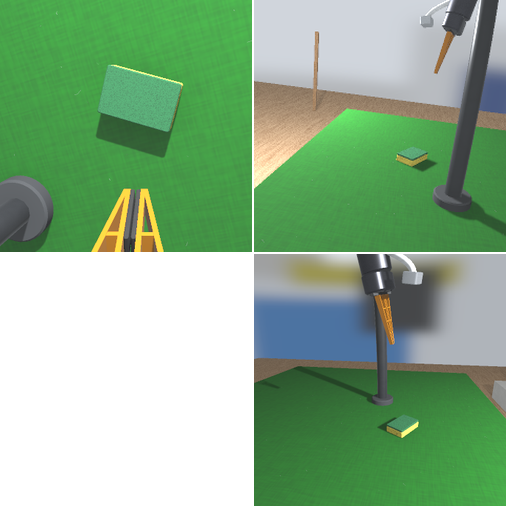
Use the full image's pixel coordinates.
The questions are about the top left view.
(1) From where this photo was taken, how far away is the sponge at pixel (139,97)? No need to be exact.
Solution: about 38 cm
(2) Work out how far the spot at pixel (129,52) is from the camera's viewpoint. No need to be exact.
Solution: about 40 cm
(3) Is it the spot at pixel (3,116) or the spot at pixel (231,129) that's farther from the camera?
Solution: the spot at pixel (3,116)
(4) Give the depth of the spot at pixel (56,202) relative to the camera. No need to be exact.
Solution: about 46 cm
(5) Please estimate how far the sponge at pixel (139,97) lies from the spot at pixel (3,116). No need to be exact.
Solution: about 20 cm
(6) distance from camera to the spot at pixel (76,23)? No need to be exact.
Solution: about 41 cm
